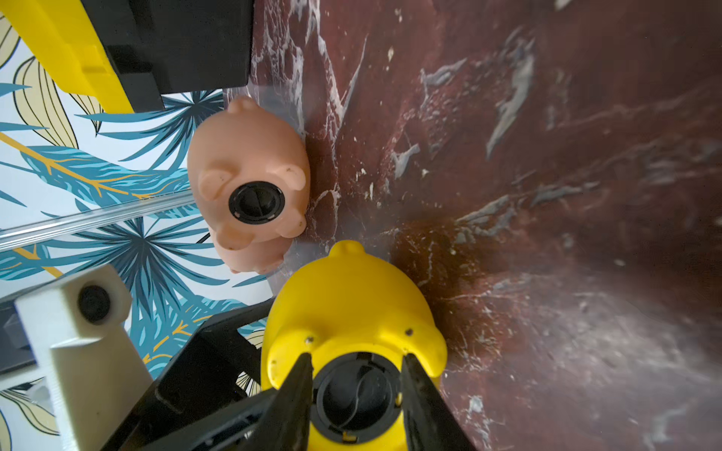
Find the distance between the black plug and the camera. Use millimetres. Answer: 115
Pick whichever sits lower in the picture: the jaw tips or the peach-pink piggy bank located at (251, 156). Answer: the jaw tips
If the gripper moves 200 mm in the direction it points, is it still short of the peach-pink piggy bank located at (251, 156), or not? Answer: no
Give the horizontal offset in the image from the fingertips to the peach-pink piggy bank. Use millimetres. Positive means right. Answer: -79
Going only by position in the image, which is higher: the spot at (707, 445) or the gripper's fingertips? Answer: the gripper's fingertips
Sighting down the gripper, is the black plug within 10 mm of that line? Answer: no
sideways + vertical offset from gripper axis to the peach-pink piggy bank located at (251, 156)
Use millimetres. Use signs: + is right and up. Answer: (-79, 44)
